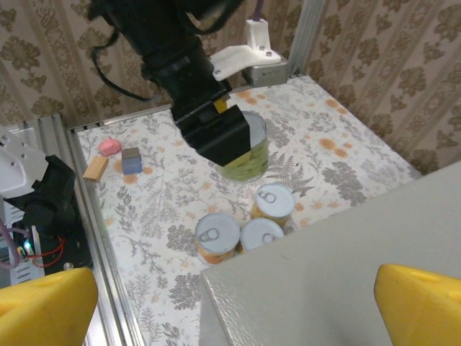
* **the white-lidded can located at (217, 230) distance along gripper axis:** 31.5 cm
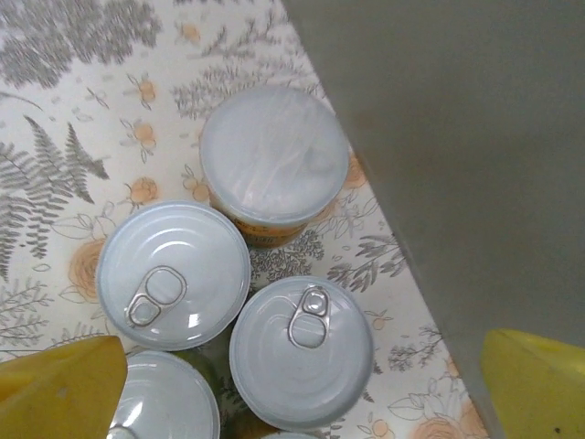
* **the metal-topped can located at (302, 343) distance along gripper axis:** 6.5 cm
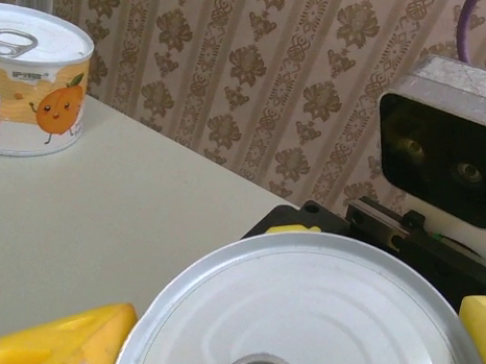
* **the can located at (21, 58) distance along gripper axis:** 14.3 cm
